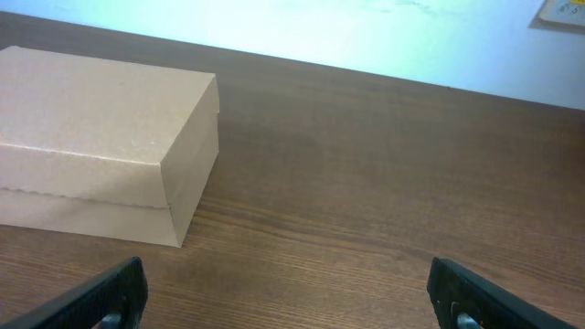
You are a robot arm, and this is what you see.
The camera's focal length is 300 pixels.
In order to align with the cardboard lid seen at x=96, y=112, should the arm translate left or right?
left

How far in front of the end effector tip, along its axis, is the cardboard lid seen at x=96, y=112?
14.5 cm along the approach axis.

